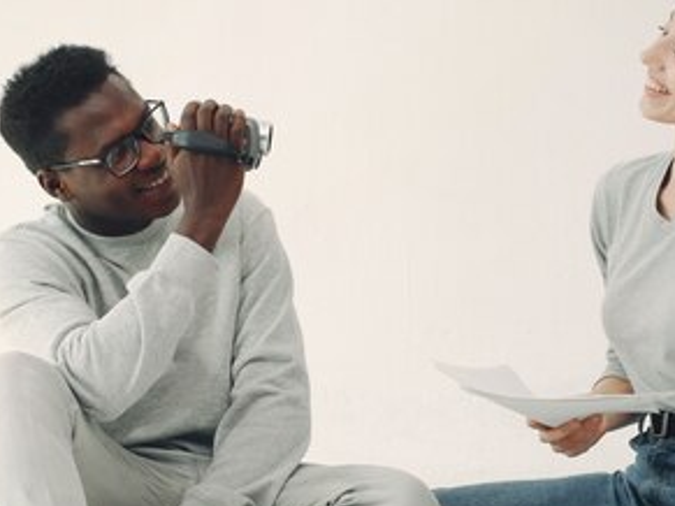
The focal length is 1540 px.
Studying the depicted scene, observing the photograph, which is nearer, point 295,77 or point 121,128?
point 121,128

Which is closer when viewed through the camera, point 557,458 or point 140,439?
point 140,439

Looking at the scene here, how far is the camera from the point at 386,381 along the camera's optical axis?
402 centimetres

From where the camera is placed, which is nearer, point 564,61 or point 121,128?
point 121,128

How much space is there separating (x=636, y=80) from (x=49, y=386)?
92.4 inches

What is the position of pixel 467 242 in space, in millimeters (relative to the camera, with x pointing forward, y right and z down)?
(3997, 336, -27)

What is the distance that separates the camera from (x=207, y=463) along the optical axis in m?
2.28

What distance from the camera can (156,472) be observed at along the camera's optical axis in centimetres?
222

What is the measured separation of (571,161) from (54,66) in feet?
6.41

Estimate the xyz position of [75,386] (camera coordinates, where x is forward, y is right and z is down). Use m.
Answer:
(2.10, -0.36, 0.18)

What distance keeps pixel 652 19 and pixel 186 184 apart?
2.12 metres

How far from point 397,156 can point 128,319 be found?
200 centimetres

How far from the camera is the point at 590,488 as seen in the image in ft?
7.63

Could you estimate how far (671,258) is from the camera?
7.11 ft

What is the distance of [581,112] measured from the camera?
3992 mm

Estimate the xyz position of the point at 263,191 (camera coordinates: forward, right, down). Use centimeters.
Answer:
(403, -19, -16)

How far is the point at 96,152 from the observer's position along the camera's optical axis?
225 centimetres

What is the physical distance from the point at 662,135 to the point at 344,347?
38.7 inches

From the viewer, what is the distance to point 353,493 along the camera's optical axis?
2195 mm

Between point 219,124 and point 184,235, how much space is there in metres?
0.17

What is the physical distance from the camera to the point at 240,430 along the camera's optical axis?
7.30 feet
